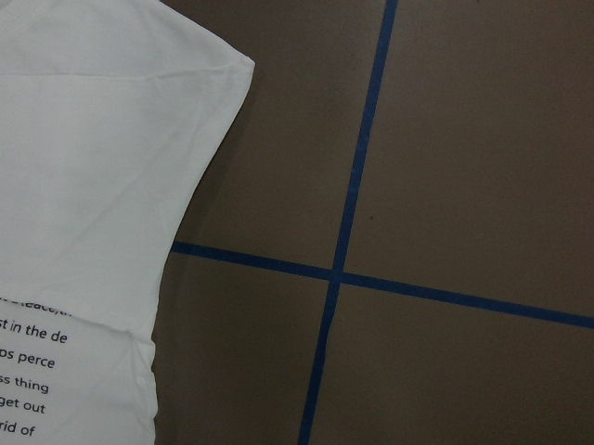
the spot at pixel (197, 286) depth from viewpoint - 15 inches
the spot at pixel (234, 309) camera range - 15 inches
estimated 3D distance, the spot at pixel (234, 309) to the spot at pixel (391, 377) - 6 inches
